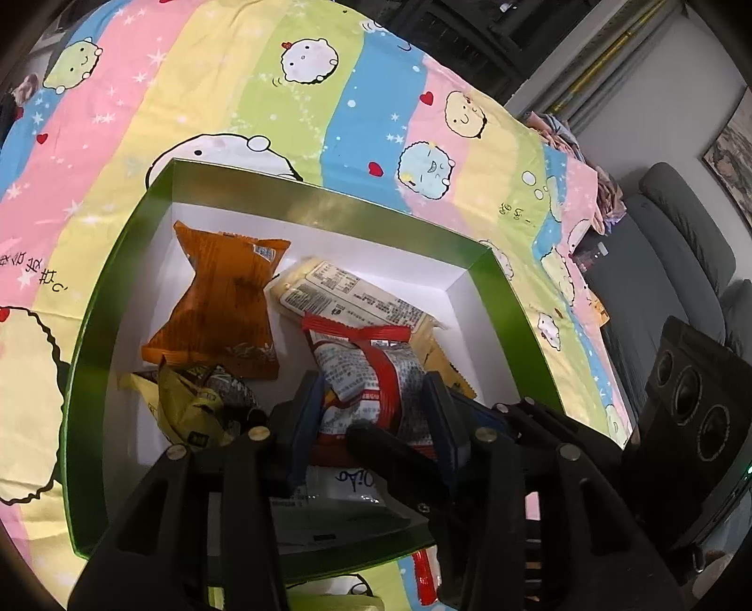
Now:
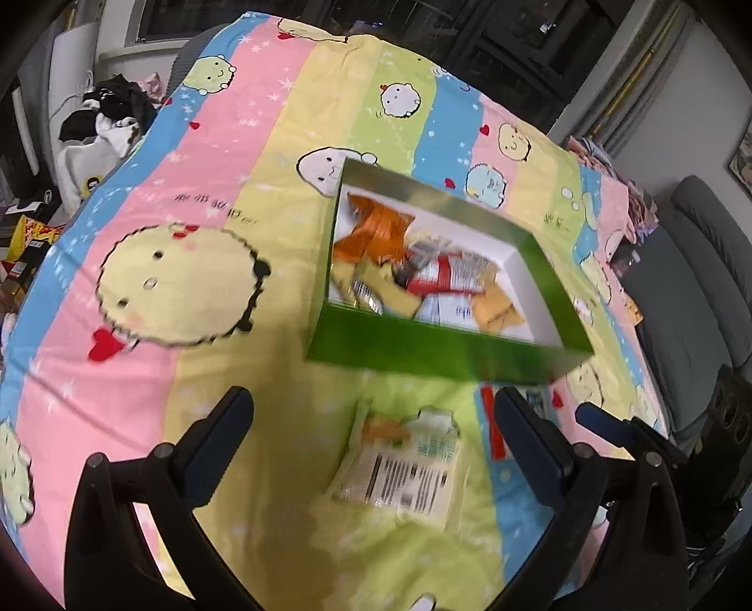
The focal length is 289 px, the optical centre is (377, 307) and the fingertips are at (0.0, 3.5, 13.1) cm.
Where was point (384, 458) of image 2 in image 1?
out of view
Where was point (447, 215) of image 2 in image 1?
[353, 234]
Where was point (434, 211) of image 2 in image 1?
[331, 229]
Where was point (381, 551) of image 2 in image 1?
out of view
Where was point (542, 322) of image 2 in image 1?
[499, 379]
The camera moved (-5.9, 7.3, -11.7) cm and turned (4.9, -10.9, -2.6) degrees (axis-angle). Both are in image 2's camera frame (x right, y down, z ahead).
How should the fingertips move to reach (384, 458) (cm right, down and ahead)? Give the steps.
Match in image 1: out of view, so can't triangulate
Estimated depth ≈ 16.3 cm
Right of the camera ≈ 0.5 cm
Down from the camera ≈ 9.4 cm
From the fingertips = (right, down, depth) - fingertips = (0.5, 9.4, 16.3) - (0.0, 3.5, 13.1) = (0.5, 5.9, 3.2) cm
Is that point where the fingertips would close? no
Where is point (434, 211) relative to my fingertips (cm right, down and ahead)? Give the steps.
Match in image 1: (331, 229)
Lens distortion: too large to triangulate
Estimated depth ≈ 32.1 cm
Right of the camera ≈ 6.7 cm
Down from the camera ≈ -11.2 cm
From the fingertips = (right, down, depth) - fingertips = (6.7, -11.2, 32.1) - (0.0, 3.5, 13.1) = (6.7, -14.7, 19.0) cm
Is that point where the fingertips would close? no
